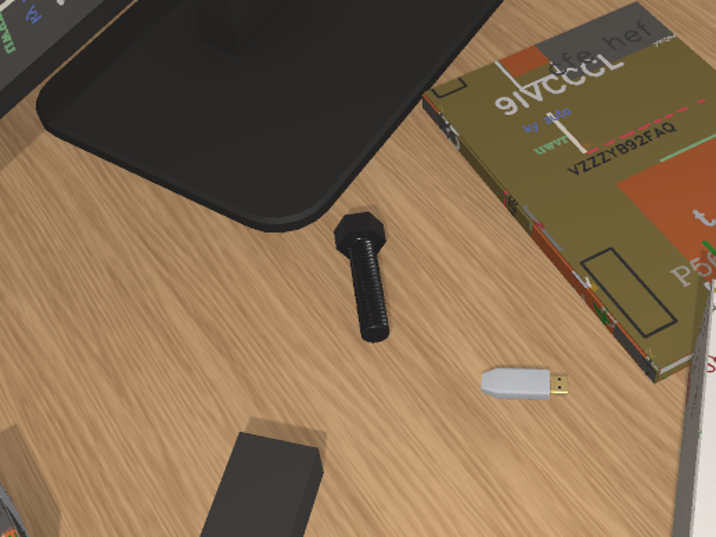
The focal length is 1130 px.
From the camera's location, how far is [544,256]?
1.580 feet

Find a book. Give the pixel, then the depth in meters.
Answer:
(652,180), 0.490 meters

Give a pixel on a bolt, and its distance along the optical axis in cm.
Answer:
(364, 269), 46.6 cm

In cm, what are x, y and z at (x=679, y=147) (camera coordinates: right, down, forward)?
(14.2, -5.3, 50.0)

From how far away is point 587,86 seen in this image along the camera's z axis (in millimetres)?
528

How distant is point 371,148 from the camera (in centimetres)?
51.8

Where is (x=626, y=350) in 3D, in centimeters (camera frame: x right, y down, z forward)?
(10.6, 3.2, 44.9)

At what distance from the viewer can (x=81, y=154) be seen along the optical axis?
542 mm

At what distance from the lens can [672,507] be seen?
1.340 feet

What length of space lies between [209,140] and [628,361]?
0.215 metres

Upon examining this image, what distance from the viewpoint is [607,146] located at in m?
0.504

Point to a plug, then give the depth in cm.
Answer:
(522, 384), 43.8 cm

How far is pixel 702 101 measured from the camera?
0.516 meters

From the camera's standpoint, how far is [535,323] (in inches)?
18.16
